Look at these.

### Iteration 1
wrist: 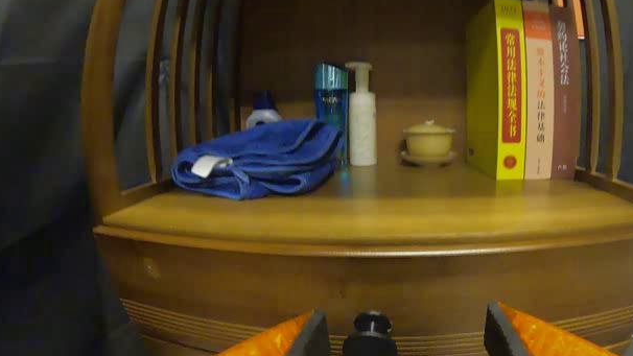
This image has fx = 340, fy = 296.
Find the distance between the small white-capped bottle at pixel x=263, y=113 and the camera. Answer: That's 25 inches.
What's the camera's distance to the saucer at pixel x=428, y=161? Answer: 21 inches, roughly.
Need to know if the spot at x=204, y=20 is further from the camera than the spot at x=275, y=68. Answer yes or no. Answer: No

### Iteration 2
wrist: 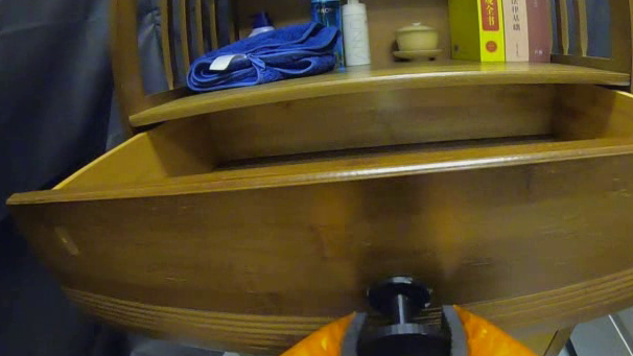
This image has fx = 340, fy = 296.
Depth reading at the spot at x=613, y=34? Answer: About 10 inches from the camera.
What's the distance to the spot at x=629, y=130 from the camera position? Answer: It's 8 inches away.

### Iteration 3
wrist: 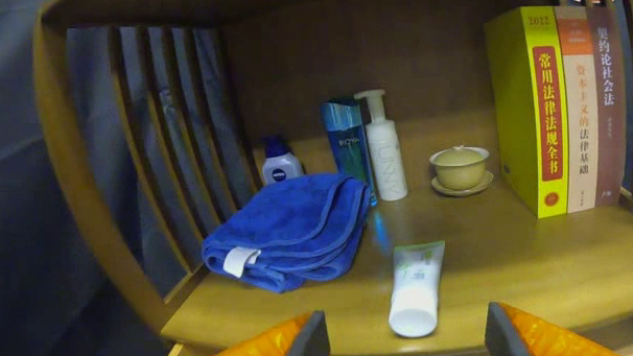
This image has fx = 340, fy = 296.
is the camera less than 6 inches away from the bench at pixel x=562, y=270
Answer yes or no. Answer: No
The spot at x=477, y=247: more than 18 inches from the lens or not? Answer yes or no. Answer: No
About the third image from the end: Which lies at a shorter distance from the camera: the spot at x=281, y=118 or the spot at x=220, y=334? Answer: Should be the spot at x=220, y=334.
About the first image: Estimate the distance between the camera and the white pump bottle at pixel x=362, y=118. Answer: Its depth is about 23 inches.

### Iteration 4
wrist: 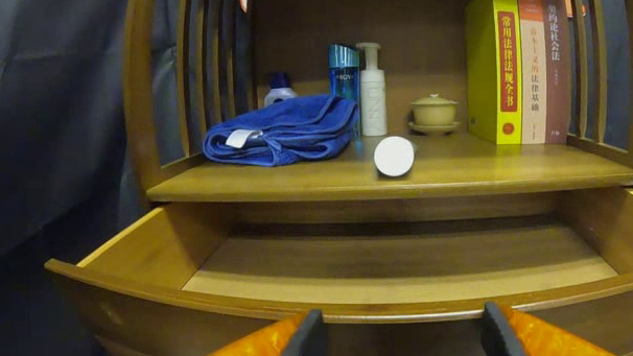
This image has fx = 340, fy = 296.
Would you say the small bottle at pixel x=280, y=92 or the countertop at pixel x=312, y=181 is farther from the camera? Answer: I'd go with the small bottle.
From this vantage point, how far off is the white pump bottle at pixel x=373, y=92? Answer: That's 24 inches.
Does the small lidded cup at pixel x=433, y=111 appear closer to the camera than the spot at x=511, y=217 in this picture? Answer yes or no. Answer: No
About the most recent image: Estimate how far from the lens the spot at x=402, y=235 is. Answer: The spot at x=402, y=235 sits about 19 inches away.
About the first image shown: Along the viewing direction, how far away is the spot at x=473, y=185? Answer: I'd estimate 15 inches.
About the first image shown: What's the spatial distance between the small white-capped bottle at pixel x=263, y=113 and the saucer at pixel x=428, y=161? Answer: Approximately 12 inches.
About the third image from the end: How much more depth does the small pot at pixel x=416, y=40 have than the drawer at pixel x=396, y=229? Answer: About 16 inches.
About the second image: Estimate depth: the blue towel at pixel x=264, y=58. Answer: About 16 inches from the camera.
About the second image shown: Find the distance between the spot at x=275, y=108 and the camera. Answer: The depth is 18 inches.
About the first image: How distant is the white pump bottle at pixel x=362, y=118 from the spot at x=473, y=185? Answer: Around 10 inches.
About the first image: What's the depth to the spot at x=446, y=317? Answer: Somewhere near 10 inches.
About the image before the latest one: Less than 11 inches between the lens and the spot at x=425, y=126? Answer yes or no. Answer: No
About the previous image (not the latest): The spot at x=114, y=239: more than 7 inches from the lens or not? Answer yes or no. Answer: Yes
